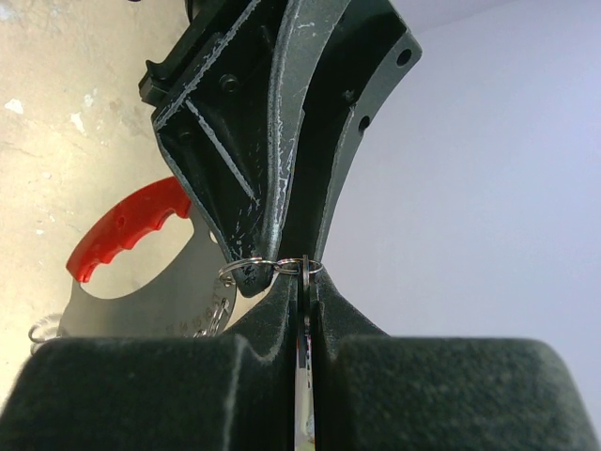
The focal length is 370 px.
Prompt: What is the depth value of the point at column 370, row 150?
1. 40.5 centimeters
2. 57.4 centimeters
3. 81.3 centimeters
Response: 3.

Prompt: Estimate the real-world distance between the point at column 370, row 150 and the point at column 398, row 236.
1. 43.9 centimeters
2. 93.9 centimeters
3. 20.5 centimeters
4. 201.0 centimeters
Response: 3.

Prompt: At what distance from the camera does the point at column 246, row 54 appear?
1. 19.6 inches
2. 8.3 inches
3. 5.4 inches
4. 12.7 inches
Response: 3.

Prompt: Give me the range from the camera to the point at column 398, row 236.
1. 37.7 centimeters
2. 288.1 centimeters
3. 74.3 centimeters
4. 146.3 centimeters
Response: 3.

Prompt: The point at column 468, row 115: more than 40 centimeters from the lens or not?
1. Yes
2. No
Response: 1.

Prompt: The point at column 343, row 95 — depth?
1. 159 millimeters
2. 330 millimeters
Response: 1.

